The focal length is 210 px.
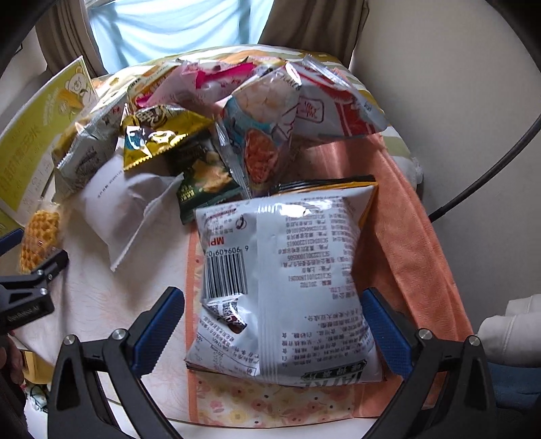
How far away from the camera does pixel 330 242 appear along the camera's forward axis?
0.275 feet

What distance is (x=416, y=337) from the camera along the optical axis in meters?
0.06

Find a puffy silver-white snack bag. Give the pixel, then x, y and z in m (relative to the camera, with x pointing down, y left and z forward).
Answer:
(287, 280), at (0.020, -0.007, 0.082)

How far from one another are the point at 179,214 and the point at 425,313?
0.567 feet

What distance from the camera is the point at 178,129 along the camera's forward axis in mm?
150

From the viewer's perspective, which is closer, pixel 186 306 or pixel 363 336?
pixel 363 336

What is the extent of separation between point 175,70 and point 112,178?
13.6 cm

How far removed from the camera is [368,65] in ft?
2.50

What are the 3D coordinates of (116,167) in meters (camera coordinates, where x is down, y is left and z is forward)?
(-0.053, 0.129, 0.134)

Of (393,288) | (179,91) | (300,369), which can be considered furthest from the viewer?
(179,91)

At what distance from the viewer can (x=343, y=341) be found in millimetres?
73

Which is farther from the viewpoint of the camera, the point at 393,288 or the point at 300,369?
the point at 393,288

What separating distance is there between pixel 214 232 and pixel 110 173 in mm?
116

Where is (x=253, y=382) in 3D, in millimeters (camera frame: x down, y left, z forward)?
(96, 11, 105)

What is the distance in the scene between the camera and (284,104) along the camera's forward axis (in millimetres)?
113

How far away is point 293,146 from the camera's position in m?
0.14

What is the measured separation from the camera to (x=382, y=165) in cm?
11.2

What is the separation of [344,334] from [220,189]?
5.10 inches
